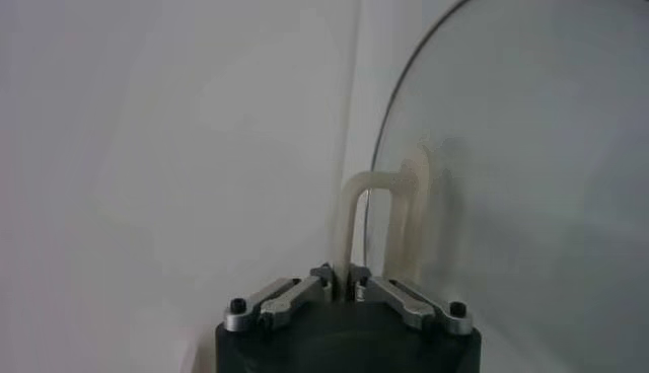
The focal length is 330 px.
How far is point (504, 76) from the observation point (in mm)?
162

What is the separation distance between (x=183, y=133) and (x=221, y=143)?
49 mm

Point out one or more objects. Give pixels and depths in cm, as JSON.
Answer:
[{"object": "cover", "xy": [528, 172], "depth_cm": 14.5}]

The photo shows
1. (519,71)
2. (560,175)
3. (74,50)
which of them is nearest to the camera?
(560,175)

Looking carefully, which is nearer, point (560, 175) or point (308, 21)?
point (560, 175)

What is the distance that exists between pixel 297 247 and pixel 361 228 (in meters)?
0.153

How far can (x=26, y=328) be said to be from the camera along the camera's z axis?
18.07 inches

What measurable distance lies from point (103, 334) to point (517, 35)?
1.955 ft

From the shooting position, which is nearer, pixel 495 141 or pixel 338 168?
pixel 495 141

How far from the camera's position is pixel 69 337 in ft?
1.547

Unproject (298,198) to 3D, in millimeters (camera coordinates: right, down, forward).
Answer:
(-38, 14, 469)

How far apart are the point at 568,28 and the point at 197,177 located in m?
0.412

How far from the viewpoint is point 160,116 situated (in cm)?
41.3

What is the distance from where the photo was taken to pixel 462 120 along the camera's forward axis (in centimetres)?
19.3

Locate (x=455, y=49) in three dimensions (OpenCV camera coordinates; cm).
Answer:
(7.9, -8.5, 20.3)

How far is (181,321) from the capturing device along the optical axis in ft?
1.612

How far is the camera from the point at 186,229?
0.456m

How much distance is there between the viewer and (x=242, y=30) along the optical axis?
1.318 feet
